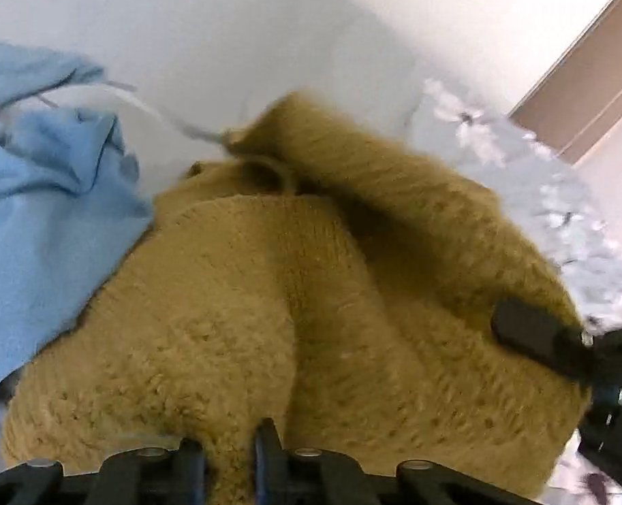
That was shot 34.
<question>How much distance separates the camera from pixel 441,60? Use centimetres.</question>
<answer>It's about 133.9 cm away.</answer>
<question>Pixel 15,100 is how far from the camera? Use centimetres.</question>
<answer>I'd say 31.0 cm.</answer>
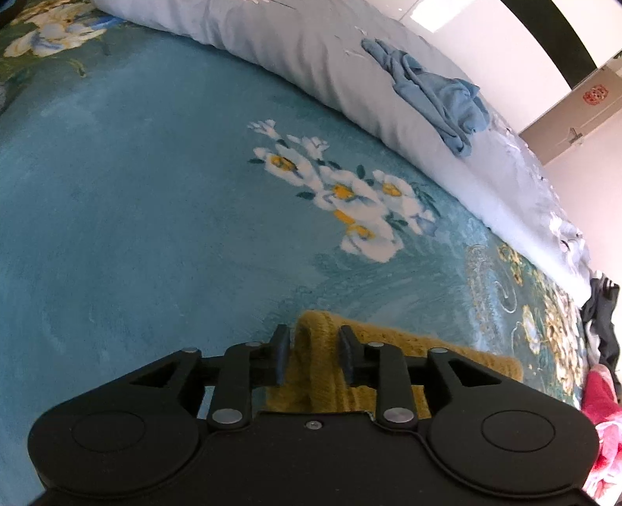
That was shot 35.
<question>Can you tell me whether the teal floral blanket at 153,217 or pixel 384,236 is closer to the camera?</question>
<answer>It's the teal floral blanket at 153,217.</answer>
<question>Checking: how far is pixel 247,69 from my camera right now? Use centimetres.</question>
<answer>Maybe 30.2 cm.</answer>
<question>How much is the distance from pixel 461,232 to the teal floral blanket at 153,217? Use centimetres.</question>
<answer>Roughly 37.7 cm in a straight line.</answer>
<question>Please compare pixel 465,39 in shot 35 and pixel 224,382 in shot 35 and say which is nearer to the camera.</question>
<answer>That would be pixel 224,382 in shot 35.</answer>
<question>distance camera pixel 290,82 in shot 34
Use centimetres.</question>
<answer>It's 60.4 cm away.</answer>
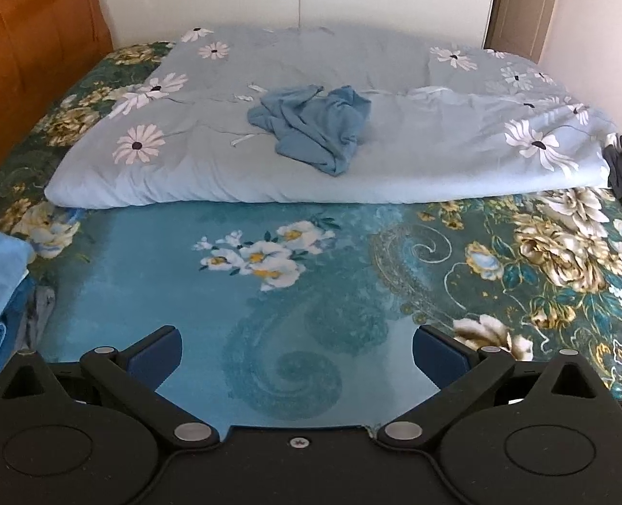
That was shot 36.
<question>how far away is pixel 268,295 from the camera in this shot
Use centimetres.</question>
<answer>It's roughly 52.7 cm from the lens.</answer>
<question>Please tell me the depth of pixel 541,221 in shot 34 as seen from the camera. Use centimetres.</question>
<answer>78.9 cm.</answer>
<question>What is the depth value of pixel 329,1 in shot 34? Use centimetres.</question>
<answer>It's roughly 96.3 cm from the lens.</answer>
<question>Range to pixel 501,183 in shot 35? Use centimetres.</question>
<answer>Somewhere near 45.3 cm.</answer>
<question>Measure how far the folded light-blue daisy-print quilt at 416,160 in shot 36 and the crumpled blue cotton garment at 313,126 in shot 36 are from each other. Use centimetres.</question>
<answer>Close to 22.9 cm.</answer>
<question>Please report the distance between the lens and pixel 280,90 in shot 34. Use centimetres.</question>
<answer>About 57.2 cm.</answer>
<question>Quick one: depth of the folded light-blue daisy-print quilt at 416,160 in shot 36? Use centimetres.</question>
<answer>Roughly 69.6 cm.</answer>
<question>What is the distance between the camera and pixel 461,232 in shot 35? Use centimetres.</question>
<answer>Looks like 37.5 cm.</answer>
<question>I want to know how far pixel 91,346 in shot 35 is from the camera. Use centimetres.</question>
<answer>12.1 cm, roughly.</answer>
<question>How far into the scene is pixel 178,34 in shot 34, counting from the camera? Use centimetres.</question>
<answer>Approximately 54.5 cm.</answer>
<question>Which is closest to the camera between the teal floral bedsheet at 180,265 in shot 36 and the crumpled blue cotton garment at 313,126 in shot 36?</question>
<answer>Looks like the teal floral bedsheet.</answer>
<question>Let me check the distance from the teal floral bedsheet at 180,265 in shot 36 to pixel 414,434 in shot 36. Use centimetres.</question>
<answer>They're about 54.9 cm apart.</answer>
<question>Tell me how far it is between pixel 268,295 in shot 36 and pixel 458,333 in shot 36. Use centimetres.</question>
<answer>I get 28.7 cm.</answer>
